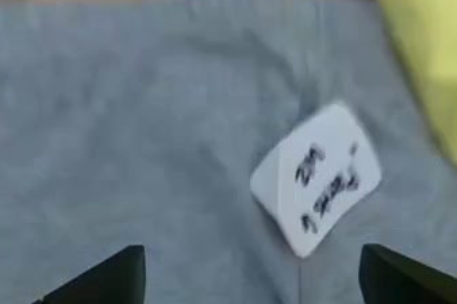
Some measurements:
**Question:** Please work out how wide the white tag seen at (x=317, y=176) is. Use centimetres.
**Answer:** 3.3 cm

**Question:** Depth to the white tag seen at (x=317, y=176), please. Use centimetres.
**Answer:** 14.7 cm

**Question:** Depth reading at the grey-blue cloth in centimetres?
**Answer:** 14.5 cm

